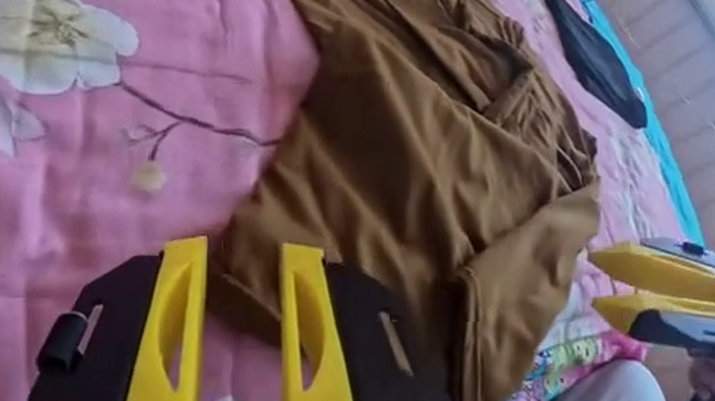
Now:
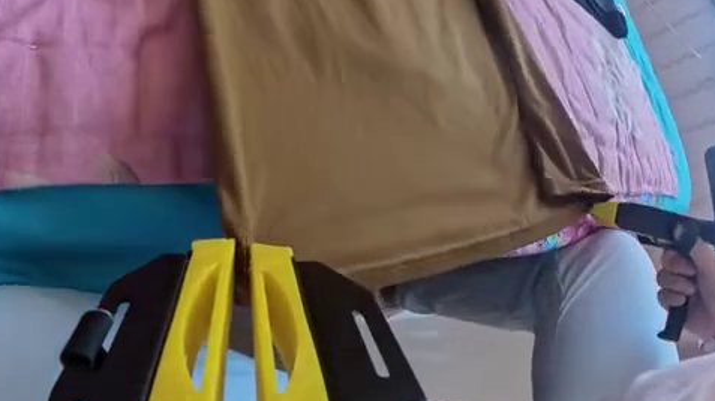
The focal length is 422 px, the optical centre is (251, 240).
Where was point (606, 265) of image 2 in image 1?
out of view
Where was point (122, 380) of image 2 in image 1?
on the gripper
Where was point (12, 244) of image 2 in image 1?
out of view
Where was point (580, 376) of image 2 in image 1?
out of view
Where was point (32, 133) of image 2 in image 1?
out of view
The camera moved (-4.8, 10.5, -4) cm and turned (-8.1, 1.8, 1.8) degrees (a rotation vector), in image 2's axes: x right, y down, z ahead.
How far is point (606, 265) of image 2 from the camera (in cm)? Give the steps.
In image 1: out of view, so can't triangulate
Depth by eye: about 44.4 cm
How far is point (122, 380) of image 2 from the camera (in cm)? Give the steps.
In image 1: it moves with the camera, so can't triangulate
Depth by eye: about 7.7 cm
